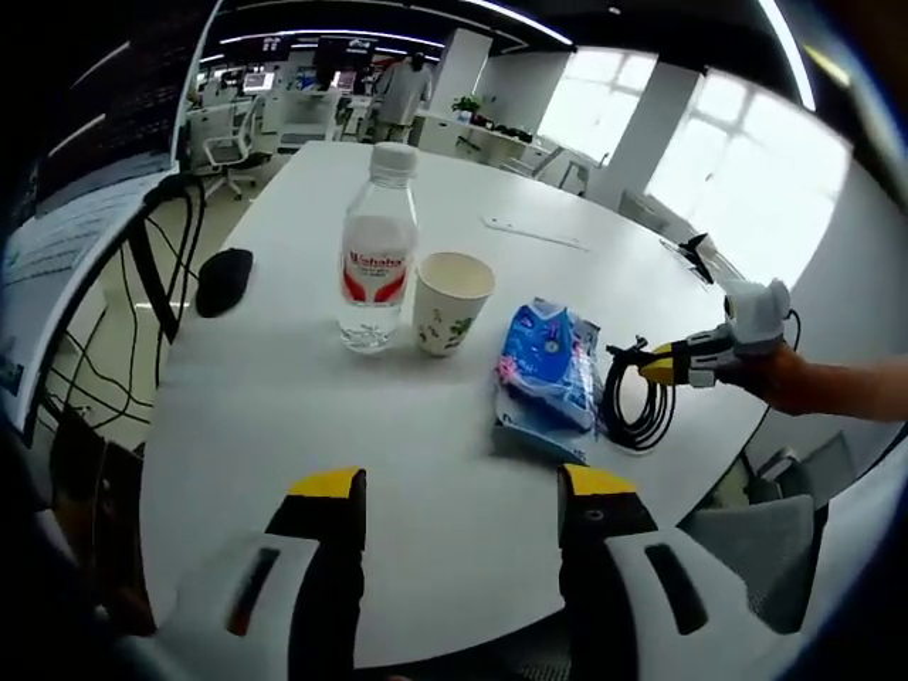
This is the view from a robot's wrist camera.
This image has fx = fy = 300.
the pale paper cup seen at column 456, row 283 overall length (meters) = 0.097
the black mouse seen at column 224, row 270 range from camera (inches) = 9.6
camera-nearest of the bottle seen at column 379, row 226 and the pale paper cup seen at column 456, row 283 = bottle
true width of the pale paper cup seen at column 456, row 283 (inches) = 2.2
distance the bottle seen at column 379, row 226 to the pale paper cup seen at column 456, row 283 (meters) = 0.115
